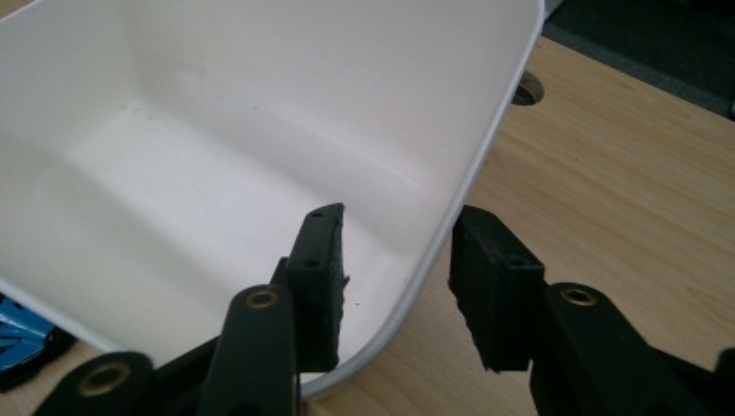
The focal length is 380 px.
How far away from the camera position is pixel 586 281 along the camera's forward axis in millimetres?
246

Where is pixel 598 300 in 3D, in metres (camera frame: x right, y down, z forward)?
(0.042, 0.017, 0.068)

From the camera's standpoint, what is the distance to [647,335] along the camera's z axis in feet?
0.76

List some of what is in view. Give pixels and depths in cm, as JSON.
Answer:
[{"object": "table", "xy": [624, 189], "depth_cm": 28.7}, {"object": "bin", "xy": [260, 130], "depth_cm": 28.5}]

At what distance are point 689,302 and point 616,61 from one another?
1462 mm

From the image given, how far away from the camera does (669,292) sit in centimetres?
24.7

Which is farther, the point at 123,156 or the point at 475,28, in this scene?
the point at 123,156

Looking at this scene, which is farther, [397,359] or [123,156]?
[123,156]

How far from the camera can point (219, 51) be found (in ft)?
0.93

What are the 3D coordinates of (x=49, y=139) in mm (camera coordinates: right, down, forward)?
(-218, -47, 257)

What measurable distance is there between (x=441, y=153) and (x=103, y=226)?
225 mm

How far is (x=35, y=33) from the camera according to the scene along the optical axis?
22.8 cm

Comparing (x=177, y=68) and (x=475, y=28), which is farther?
(x=177, y=68)

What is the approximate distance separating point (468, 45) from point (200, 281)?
204 millimetres

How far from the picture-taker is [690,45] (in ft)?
4.76

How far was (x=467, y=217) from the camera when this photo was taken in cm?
9.3

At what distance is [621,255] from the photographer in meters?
0.26

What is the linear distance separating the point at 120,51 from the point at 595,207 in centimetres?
36.9
